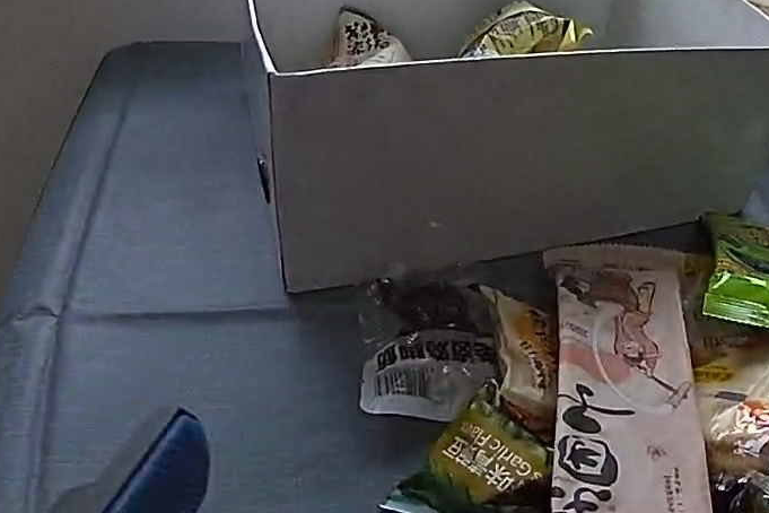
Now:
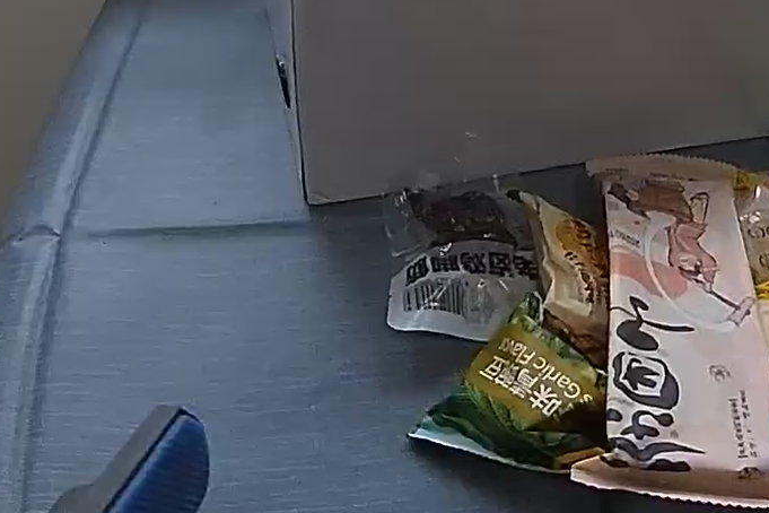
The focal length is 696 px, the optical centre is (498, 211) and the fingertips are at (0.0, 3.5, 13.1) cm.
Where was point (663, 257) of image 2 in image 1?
[609, 345]
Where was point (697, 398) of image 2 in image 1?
[634, 475]
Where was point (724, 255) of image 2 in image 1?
[666, 342]
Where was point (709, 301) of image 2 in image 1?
[650, 385]
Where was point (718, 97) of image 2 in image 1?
[670, 185]
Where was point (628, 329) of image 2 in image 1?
[573, 414]
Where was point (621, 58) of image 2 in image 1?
[575, 155]
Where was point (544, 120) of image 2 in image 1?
[504, 210]
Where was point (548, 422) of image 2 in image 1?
[501, 497]
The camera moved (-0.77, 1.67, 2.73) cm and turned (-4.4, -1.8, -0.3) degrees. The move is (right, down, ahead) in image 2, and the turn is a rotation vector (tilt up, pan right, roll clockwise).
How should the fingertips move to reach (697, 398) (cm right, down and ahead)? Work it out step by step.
In image 1: (634, 475)
Lens distortion: large, but it mostly cancels out here
Without the rotation = (634, 475) rotated by (4.4, 1.8, 0.3) degrees = (652, 418)
Parallax in x = 652 − 697 = -45 px
Pixels from centre = 652 − 498 = 154 px
Depth = (focal length × move right − pixels from centre × move ahead) / parallax = (696 × (-0.77) − 154 × 2.73) / (-45) = (-535.92 − 420.42) / (-45) = -956.34 / (-45) = 21.3 cm
Right of the camera ≈ 6.4 cm
Down from the camera ≈ 6.0 cm
Offset = (right, down, depth) − fingertips = (6.4, 6.0, 21.3) − (0.0, 3.5, 13.1) = (6.4, 2.5, 8.2) cm
If I closed now, would that point be between the fingertips? no
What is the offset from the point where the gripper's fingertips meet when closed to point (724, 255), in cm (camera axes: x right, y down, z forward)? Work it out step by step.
In image 1: (666, 342)
Lens distortion: too large to triangulate
Estimated depth ≈ 25.8 cm
Right of the camera ≈ 8.7 cm
Down from the camera ≈ 1.7 cm
Offset = (right, down, depth) − fingertips = (8.7, 1.7, 25.8) − (0.0, 3.5, 13.1) = (8.7, -1.8, 12.7) cm
If I closed now, would that point be between the fingertips? no
